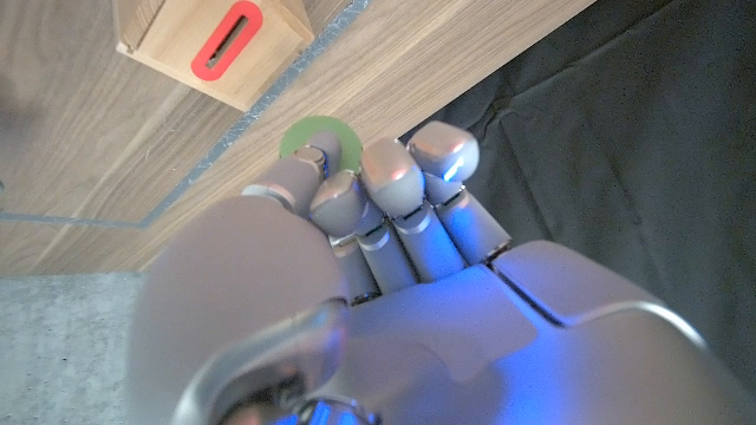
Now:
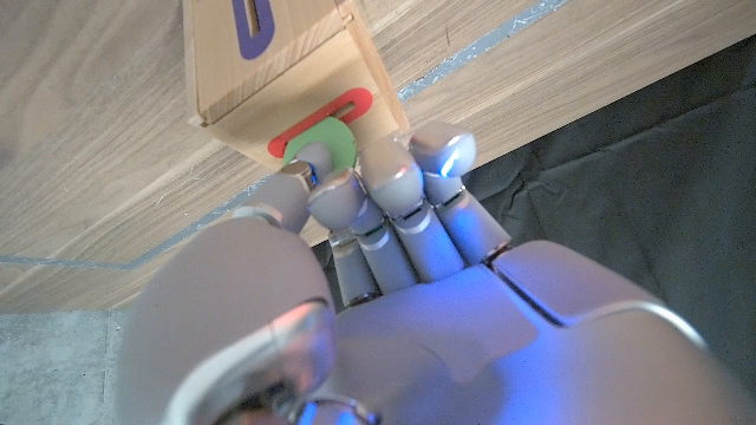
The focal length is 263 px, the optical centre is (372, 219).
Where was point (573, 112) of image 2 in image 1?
[538, 27]
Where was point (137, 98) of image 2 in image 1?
[96, 51]
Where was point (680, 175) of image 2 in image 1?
[654, 77]
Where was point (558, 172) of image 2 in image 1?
[529, 95]
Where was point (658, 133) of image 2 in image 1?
[632, 36]
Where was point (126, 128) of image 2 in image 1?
[96, 81]
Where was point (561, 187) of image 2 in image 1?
[533, 109]
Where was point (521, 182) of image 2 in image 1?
[493, 112]
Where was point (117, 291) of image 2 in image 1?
[140, 251]
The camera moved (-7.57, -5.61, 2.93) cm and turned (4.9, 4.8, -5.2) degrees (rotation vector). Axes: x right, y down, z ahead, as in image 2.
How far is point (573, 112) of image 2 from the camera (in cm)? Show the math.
Match in image 1: (538, 27)
Lens distortion: small, but non-square pixels can throw off triangulation
Depth by eye ≈ 41.4 cm
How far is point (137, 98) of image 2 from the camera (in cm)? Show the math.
Match in image 1: (96, 51)
Lens distortion: small, but non-square pixels can throw off triangulation
Depth by eye ≈ 18.9 cm
